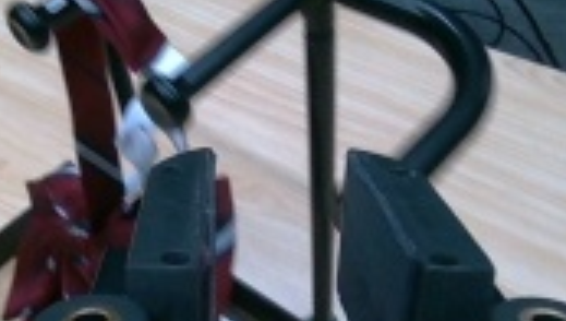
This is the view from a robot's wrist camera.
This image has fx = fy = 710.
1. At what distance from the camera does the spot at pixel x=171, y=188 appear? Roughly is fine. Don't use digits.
nine centimetres
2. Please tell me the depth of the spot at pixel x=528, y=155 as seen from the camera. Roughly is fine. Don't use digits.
thirty-nine centimetres
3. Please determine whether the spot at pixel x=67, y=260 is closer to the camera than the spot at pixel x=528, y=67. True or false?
true
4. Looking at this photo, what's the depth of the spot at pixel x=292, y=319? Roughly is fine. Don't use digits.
twenty-nine centimetres
